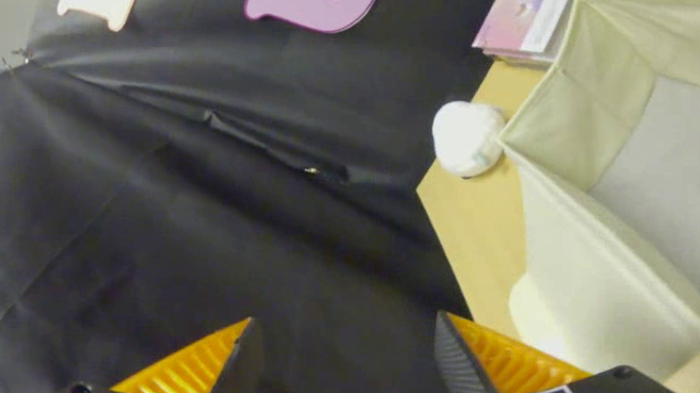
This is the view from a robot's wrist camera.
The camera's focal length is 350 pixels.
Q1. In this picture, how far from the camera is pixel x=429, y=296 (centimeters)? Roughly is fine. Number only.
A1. 71

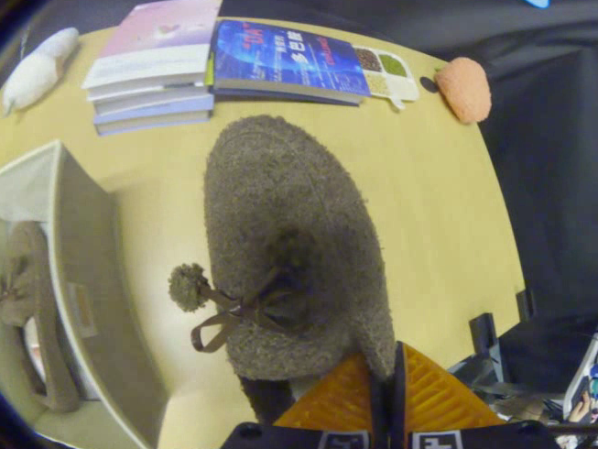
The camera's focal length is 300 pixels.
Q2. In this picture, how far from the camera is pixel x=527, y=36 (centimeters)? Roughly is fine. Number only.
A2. 56

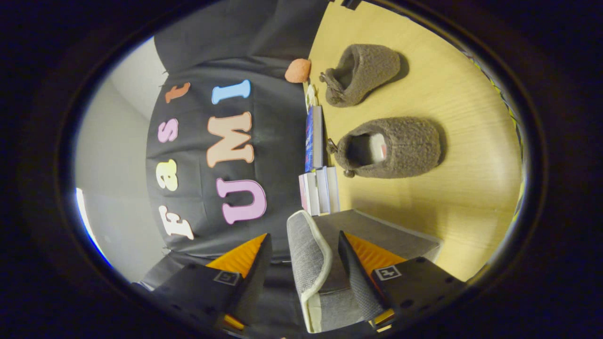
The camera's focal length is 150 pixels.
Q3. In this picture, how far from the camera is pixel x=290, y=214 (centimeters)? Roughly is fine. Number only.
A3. 91

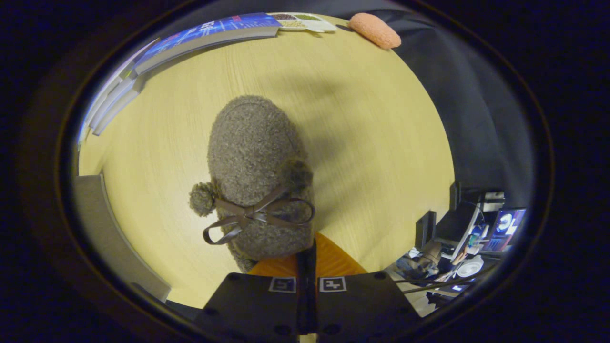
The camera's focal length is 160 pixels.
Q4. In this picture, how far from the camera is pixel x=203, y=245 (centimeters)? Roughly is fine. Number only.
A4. 13

